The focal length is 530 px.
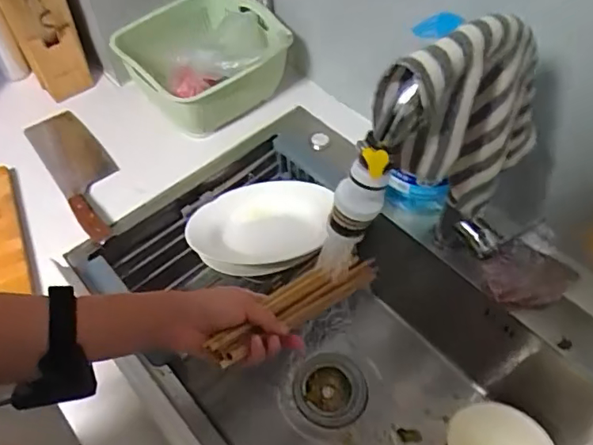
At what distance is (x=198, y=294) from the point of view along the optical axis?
486 millimetres

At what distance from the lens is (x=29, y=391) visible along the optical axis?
0.452 meters

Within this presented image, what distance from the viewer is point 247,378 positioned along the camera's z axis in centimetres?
78.5

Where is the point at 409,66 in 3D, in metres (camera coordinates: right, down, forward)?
(0.086, -0.119, 0.408)

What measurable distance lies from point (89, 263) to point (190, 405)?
0.813ft

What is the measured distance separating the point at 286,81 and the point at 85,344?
0.607 meters

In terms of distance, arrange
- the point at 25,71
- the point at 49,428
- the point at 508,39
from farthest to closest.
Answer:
1. the point at 25,71
2. the point at 49,428
3. the point at 508,39

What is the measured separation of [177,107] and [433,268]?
48.3 cm

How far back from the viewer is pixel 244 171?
2.787 feet

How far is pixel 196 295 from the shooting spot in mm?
484

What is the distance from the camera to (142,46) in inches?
32.69

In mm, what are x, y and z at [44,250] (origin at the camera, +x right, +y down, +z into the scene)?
(-351, 39, 715)

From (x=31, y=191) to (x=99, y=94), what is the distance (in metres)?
0.263

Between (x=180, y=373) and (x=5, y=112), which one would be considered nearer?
(x=180, y=373)

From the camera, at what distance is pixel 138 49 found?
842 millimetres

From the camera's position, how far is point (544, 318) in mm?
659

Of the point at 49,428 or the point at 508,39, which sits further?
the point at 49,428

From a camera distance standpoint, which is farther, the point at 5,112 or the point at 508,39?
the point at 5,112

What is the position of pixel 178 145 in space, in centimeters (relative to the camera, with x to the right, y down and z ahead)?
(-20.2, -13.2, 89.4)

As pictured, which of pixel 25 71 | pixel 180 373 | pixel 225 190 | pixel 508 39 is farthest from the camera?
pixel 25 71

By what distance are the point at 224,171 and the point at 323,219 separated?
18.1 cm

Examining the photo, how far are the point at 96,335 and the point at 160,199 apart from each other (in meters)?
0.361

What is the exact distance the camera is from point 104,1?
0.771 m
